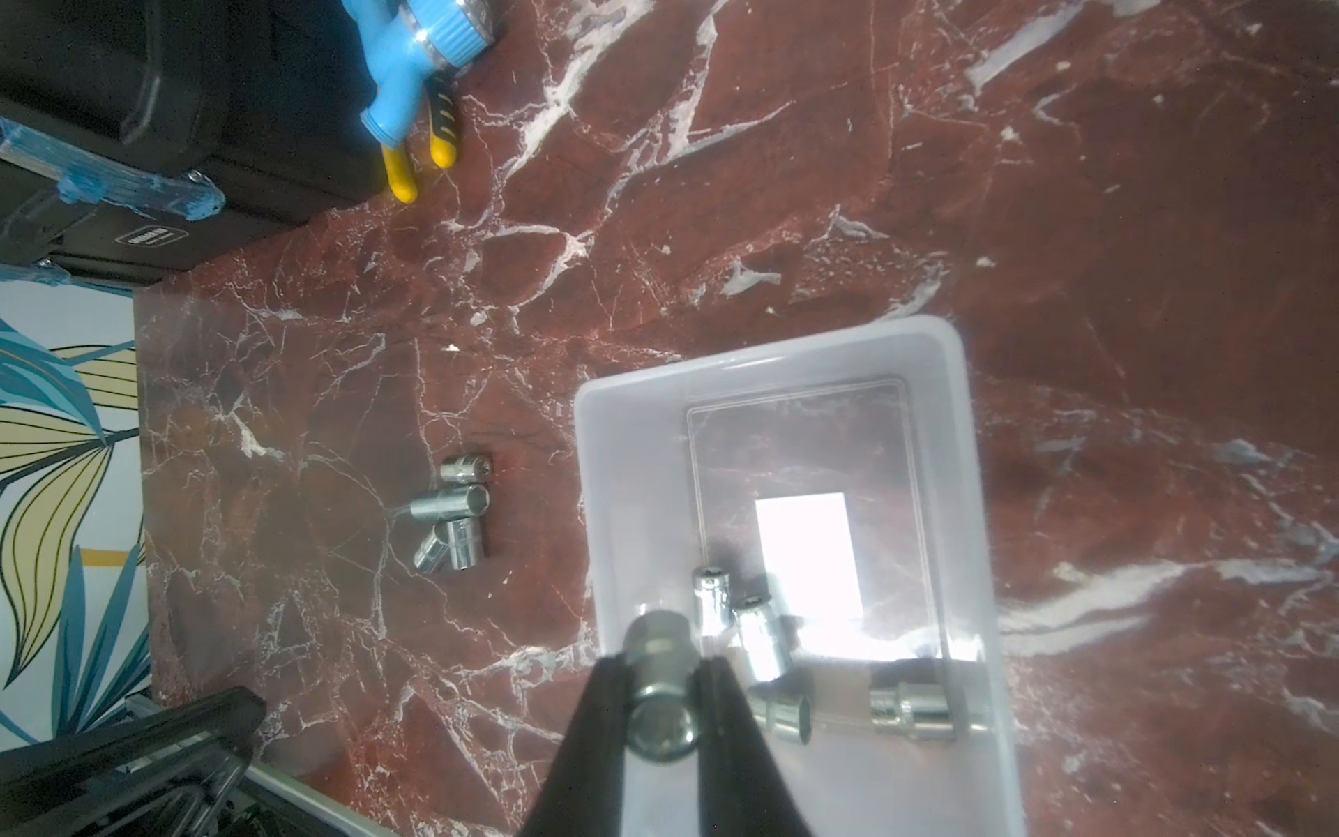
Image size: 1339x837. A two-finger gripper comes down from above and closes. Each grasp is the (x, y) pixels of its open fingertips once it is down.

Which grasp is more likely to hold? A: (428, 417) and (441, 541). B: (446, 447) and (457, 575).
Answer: B

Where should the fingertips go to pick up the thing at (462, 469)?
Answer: [[446, 441], [473, 582]]

